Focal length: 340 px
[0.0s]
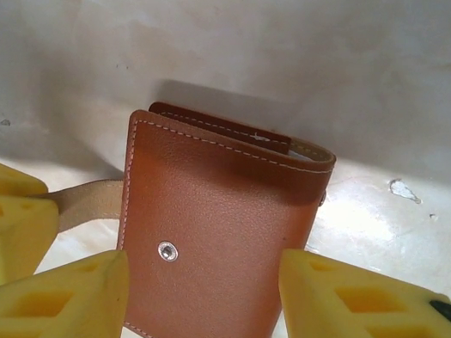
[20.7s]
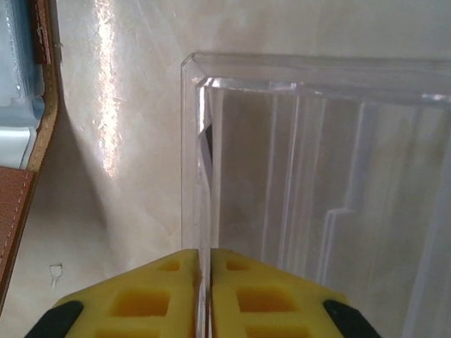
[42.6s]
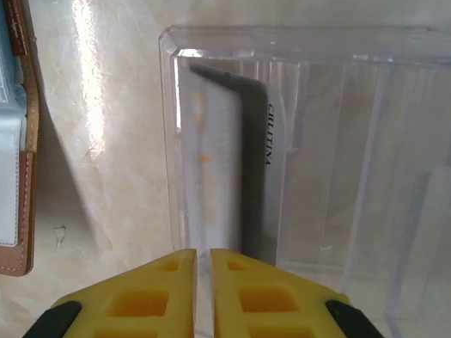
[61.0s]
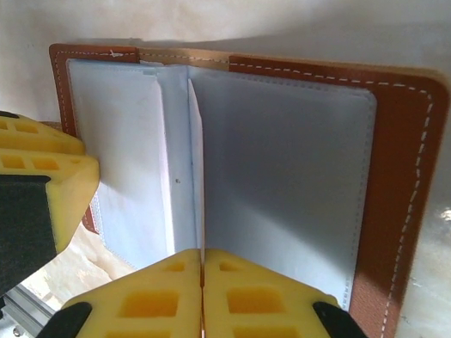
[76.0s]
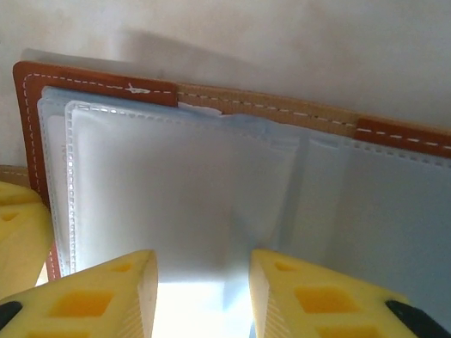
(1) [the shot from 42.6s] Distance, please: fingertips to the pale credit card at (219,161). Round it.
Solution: ~3 cm
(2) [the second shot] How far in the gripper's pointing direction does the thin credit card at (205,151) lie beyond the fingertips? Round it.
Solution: ~4 cm
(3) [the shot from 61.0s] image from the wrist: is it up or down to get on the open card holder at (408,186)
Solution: Up
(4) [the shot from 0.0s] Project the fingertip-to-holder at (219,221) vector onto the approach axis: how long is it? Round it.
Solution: ~3 cm
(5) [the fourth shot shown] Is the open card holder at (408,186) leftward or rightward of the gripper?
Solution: Right
